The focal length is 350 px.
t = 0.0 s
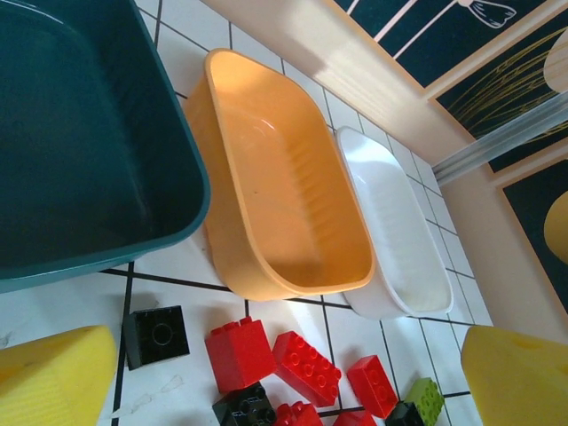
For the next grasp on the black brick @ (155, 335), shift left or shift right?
left

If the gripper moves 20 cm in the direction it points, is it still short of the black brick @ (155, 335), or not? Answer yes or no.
no

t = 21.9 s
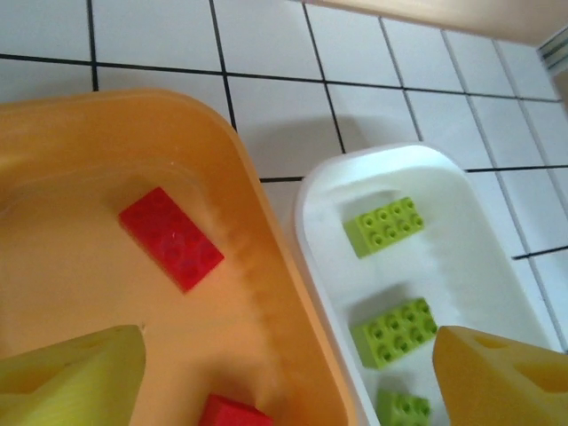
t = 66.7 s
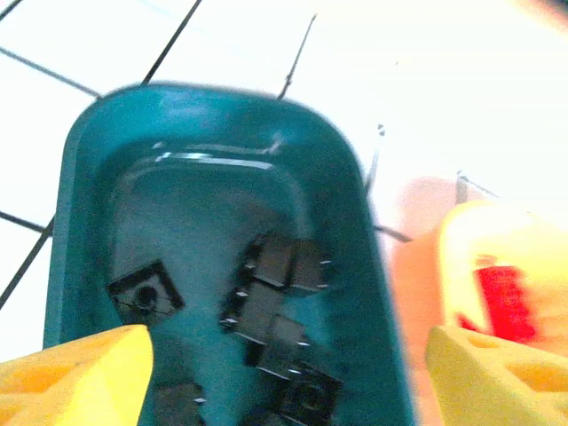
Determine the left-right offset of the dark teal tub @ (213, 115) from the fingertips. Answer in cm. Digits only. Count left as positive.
4.5

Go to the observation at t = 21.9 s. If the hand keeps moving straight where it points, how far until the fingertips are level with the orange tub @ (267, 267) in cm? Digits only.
10.8

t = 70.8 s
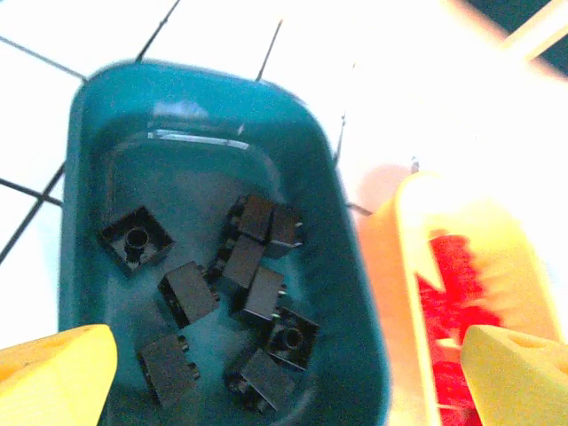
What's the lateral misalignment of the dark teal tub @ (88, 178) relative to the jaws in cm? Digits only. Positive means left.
11.6

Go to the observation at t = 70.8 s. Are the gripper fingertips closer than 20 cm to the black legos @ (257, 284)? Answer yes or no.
yes

